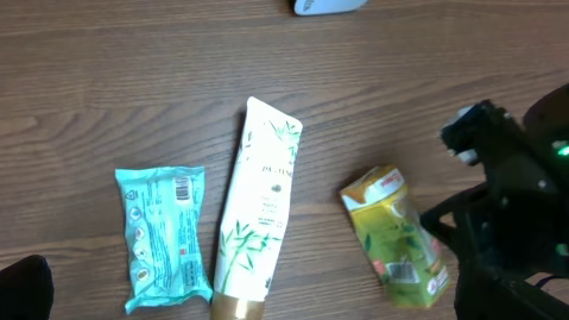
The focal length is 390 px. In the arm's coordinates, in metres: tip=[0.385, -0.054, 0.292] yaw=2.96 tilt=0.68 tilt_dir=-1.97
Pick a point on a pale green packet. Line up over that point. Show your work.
Pale green packet: at (163, 192)
Going straight down, the gripper lands at: (192, 237)
Error right in the picture ≈ -0.030 m
Error up in the picture ≈ 0.040 m
Picture right, in the arm's axes = (cos(yaw), sin(yaw)) = (cos(2.96), sin(2.96)) = (-0.984, 0.181)
Picture up, in the arm's axes = (-sin(yaw), cos(yaw)) = (-0.181, -0.984)
Move = error right · picture right + error up · picture up = -0.030 · (-0.984, 0.181) + 0.040 · (-0.181, -0.984) = (0.022, -0.045) m
Goal = tip + move = (0.385, -0.054) + (0.022, -0.045) = (0.407, -0.099) m
Distance to move = √(0.022² + (-0.045)²) = 0.050 m
Lined up already (within 0.02 m)? 0.050 ≥ 0.02, so no
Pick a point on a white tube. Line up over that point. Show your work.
White tube: at (254, 218)
Going straight down, the gripper lands at: (192, 237)
Error right in the picture ≈ 0.057 m
Error up in the picture ≈ 0.018 m
Picture right, in the arm's axes = (cos(yaw), sin(yaw)) = (cos(2.96), sin(2.96)) = (-0.984, 0.181)
Picture up, in the arm's axes = (-sin(yaw), cos(yaw)) = (-0.181, -0.984)
Move = error right · picture right + error up · picture up = 0.057 · (-0.984, 0.181) + 0.018 · (-0.181, -0.984) = (-0.059, -0.007) m
Goal = tip + move = (0.385, -0.054) + (-0.059, -0.007) = (0.326, -0.061) m
Distance to move = √((-0.059)² + (-0.007)²) = 0.059 m
Lined up already (within 0.02 m)? 0.059 ≥ 0.02, so no
